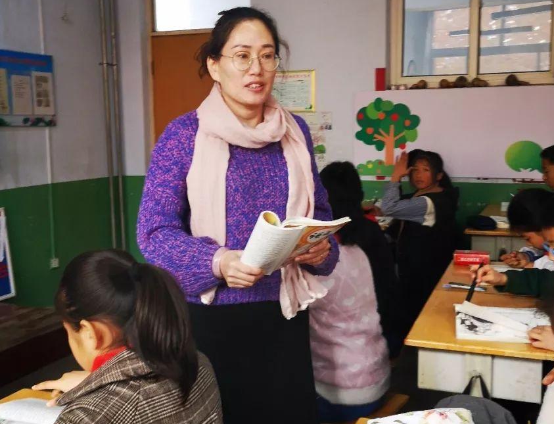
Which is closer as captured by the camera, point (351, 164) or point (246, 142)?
point (246, 142)

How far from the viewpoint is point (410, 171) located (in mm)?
4295

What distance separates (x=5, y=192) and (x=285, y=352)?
3.02 metres

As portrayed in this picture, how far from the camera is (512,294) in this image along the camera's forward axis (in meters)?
2.46

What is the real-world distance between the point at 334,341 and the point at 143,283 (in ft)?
4.03

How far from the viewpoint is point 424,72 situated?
4.81 metres

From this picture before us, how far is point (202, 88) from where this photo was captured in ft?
17.0

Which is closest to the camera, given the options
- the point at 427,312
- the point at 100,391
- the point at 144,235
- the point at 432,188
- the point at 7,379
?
the point at 100,391

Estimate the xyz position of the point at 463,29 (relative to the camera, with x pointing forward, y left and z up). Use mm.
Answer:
(4666, -1390, 1356)

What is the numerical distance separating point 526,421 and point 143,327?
5.14ft

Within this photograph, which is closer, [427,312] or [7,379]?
[427,312]

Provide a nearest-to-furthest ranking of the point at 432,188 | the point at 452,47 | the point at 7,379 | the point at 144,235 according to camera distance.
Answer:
the point at 144,235 → the point at 7,379 → the point at 432,188 → the point at 452,47

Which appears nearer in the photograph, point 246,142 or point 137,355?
point 137,355

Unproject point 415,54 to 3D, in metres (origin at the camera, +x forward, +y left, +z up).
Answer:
(4.81, -1.06, 1.21)

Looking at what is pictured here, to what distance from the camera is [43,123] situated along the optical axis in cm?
441

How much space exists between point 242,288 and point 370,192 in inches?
136

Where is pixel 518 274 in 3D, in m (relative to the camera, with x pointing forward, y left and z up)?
(2.41, -0.92, -0.24)

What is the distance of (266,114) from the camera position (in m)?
1.69

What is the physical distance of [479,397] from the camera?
1.72 metres

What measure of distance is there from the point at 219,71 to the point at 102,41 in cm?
386

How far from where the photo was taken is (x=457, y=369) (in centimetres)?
193

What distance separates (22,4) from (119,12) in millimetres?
1146

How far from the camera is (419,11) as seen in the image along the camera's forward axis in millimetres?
4746
